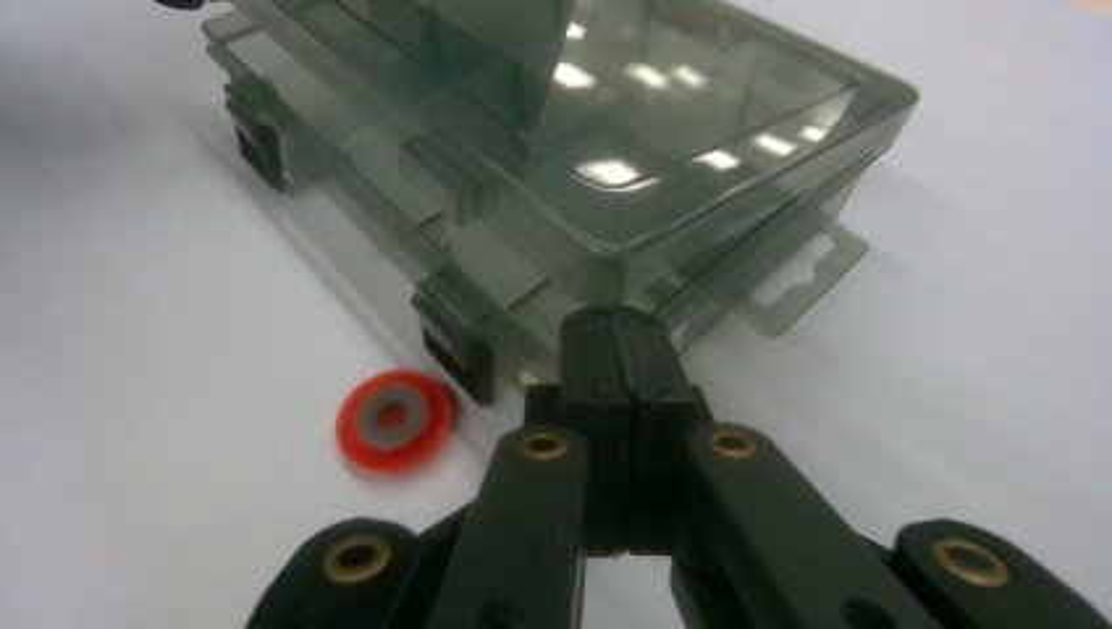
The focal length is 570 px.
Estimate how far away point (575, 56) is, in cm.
21.4
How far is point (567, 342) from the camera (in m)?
0.092
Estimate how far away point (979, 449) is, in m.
0.150
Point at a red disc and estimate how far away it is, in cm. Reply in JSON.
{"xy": [399, 407], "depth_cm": 15.3}
